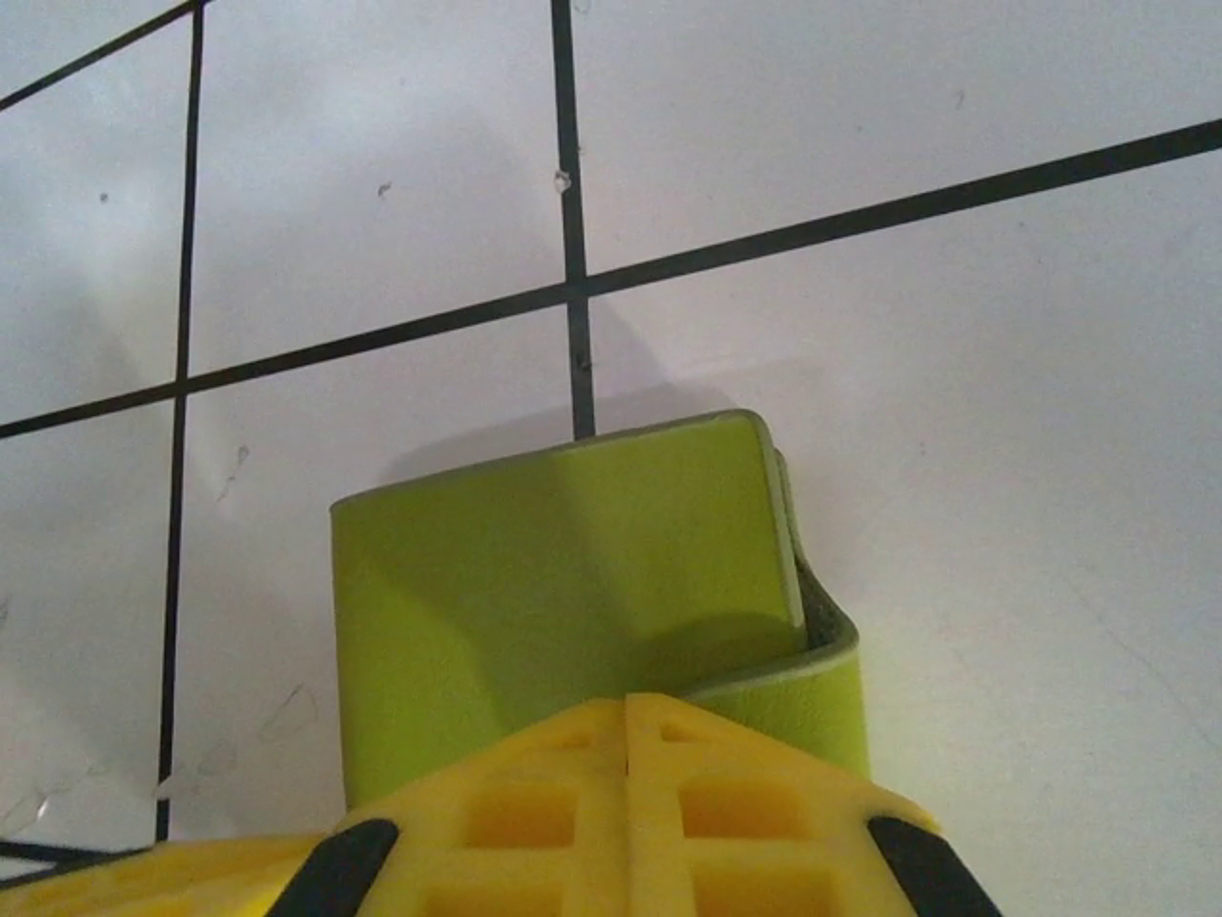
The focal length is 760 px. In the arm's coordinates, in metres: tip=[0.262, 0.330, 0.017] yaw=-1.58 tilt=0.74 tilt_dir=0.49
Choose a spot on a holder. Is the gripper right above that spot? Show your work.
Holder: at (556, 583)
Going straight down, the gripper lands at: (663, 727)
Gap right in the picture: about -0.009 m
Gap up in the picture: about 0.020 m
Picture right, in the arm's axes = (cos(yaw), sin(yaw)) = (cos(-1.58), sin(-1.58)) = (-0.009, -1.000)
Picture up, in the arm's axes = (-sin(yaw), cos(yaw)) = (1.000, -0.009)
Move = gap right * picture right + gap up * picture up = -0.009 * (-0.009, -1.000) + 0.020 * (1.000, -0.009) = (0.020, 0.009) m
New position = tip + move = (0.262, 0.330) + (0.020, 0.009) = (0.282, 0.339) m
Distance to move = sqrt(0.020^2 + 0.009^2) = 0.022 m
Lined up (within 0.02 m)? 0.022 >= 0.02, so no
